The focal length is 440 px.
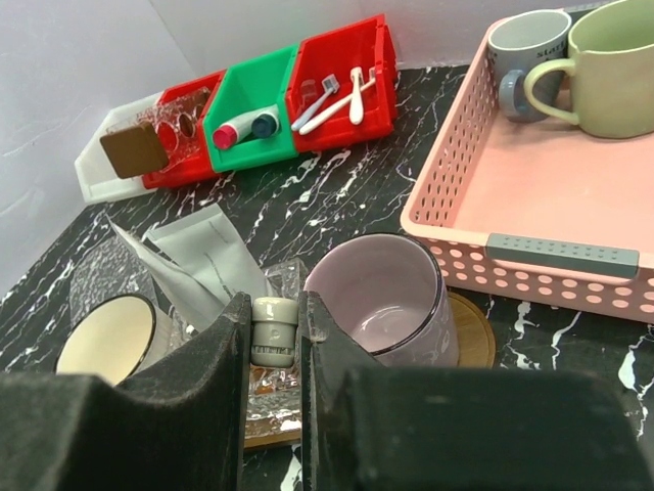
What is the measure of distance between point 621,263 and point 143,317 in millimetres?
302

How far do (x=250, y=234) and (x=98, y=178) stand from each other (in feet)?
1.093

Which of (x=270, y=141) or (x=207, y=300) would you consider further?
(x=270, y=141)

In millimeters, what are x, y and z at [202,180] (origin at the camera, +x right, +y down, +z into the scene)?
(-181, -94, 635)

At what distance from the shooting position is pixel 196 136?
0.638 metres

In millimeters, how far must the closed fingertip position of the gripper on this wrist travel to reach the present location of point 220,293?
139

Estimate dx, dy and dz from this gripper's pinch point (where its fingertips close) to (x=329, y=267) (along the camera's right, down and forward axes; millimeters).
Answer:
(19, -4, 150)

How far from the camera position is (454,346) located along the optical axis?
28.6 centimetres

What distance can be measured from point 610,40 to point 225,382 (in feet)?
1.539

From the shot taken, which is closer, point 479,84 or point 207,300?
point 207,300

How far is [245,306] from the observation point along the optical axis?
12.5 cm

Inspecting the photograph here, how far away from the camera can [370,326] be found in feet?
1.115

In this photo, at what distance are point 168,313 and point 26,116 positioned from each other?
1.376 ft

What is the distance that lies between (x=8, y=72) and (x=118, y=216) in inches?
10.04

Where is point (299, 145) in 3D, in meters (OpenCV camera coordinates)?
(-0.034, -0.121, 0.539)

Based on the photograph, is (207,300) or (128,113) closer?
(207,300)

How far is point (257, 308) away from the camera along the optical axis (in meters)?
0.130

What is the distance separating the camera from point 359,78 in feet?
2.004

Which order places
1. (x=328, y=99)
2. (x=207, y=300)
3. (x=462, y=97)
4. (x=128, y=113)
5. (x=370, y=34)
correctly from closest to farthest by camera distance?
(x=207, y=300), (x=462, y=97), (x=370, y=34), (x=328, y=99), (x=128, y=113)

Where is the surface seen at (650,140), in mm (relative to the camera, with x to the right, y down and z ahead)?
(280, -91, 399)

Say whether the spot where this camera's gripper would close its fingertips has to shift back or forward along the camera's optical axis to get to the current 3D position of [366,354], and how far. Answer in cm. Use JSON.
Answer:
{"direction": "back", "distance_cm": 5.6}

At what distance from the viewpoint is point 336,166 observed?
543mm

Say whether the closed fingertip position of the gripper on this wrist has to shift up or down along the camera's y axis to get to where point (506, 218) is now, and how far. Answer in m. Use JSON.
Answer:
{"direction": "up", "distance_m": 0.043}

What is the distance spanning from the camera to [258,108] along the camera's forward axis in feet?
2.285

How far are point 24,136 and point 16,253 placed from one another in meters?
0.179

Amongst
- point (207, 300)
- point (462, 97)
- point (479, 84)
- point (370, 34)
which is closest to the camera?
point (207, 300)

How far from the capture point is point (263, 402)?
26.2cm
